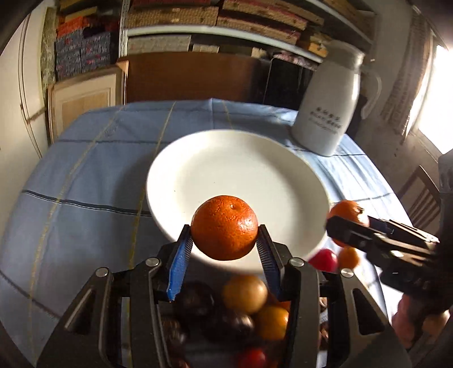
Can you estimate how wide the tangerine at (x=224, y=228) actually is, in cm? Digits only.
4.3
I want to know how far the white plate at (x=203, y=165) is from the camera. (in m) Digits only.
0.277
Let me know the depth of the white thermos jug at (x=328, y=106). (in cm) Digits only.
31.4
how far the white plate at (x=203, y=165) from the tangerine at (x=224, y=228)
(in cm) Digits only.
19.0
